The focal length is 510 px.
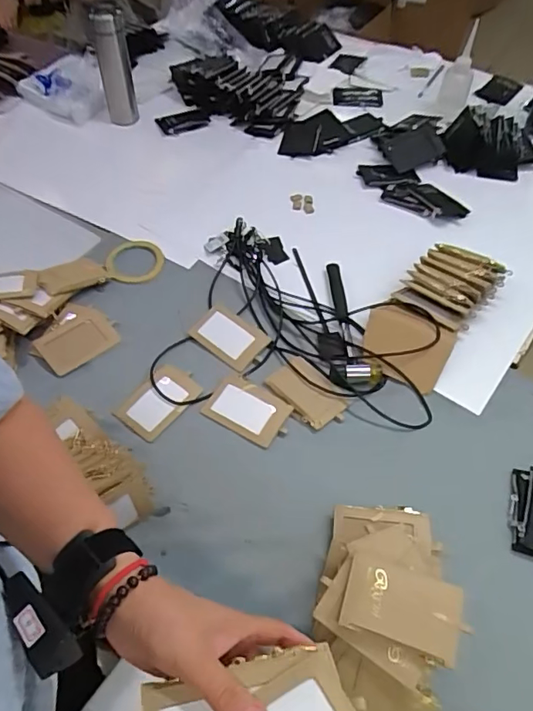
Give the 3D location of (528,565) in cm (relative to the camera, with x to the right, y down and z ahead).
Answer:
(30.6, 24.7, 60.1)

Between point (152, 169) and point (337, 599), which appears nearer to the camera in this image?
point (337, 599)

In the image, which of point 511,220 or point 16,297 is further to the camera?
point 511,220

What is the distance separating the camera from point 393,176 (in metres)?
1.047

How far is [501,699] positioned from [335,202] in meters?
0.801

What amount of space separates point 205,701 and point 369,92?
127.3 cm

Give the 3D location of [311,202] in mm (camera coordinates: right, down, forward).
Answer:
(82, -284, 984)

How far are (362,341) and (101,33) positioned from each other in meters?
0.728

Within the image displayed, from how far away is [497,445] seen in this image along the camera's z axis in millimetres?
682

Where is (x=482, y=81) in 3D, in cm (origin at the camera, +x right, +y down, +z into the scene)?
(50.5, -64.1, 127.8)

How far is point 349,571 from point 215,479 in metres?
0.215

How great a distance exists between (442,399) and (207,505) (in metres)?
0.362

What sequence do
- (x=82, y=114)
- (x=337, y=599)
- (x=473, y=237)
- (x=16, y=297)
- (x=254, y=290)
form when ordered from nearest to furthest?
1. (x=337, y=599)
2. (x=16, y=297)
3. (x=254, y=290)
4. (x=473, y=237)
5. (x=82, y=114)

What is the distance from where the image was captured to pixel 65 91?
109.2 cm

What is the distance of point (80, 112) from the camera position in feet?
3.540

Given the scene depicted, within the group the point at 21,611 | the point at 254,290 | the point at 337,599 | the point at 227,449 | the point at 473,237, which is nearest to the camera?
the point at 21,611

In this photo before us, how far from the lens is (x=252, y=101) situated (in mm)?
1110

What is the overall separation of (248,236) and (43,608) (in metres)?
0.699

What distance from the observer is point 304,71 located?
127.1cm

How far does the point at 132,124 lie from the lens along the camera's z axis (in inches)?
44.21

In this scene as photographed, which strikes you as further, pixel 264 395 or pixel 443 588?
pixel 264 395

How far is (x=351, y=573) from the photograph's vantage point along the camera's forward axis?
1.648ft

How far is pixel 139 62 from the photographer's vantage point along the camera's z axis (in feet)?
3.933
